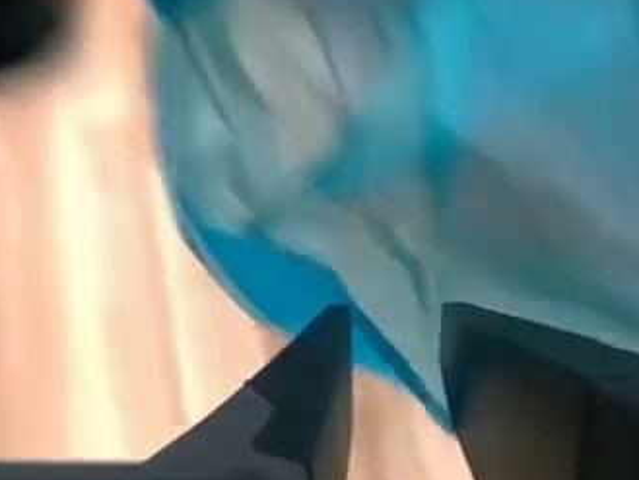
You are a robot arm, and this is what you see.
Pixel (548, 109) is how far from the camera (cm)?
about 33.4 cm
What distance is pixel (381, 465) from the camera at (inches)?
about 13.0 in
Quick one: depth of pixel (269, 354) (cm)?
about 35.1 cm
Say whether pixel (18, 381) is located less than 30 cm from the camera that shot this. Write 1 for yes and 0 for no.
0
